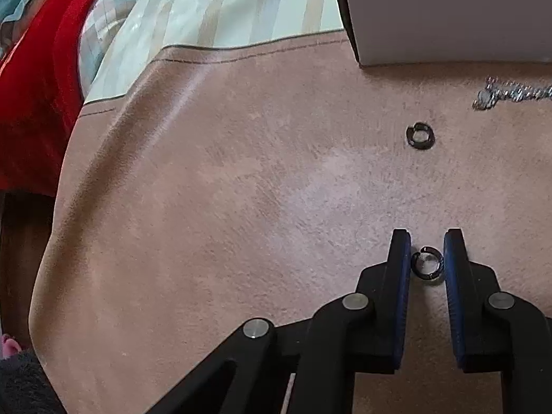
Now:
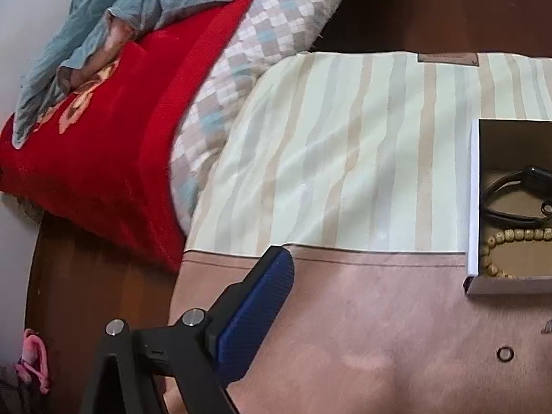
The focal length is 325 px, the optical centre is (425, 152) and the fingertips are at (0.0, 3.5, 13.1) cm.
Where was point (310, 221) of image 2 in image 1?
[192, 26]
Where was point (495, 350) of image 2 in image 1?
[405, 130]
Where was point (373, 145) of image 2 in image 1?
out of view
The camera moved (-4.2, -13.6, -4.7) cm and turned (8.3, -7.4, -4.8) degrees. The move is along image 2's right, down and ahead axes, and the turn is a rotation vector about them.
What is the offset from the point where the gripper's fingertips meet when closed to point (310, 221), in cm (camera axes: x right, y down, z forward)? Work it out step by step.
Same point in image 1: (192, 26)
Lens distortion: too large to triangulate
Estimated depth ≈ 26.2 cm
Right of the camera ≈ -9.8 cm
Down from the camera ≈ 5.9 cm
From the fingertips = (right, down, depth) - fingertips = (-9.8, 5.9, 26.2) - (0.0, 3.5, 13.1) = (-9.8, 2.4, 13.1) cm
Between the fingers? no
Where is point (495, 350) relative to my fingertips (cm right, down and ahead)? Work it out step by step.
Same point in image 1: (405, 130)
Lens distortion: too large to triangulate
Estimated depth ≈ 20.9 cm
Right of the camera ≈ 5.3 cm
Down from the camera ≈ 15.0 cm
From the fingertips = (right, down, depth) - fingertips = (5.3, 15.0, 20.9) - (0.0, 3.5, 13.1) = (5.3, 11.5, 7.8) cm
Between the fingers? no
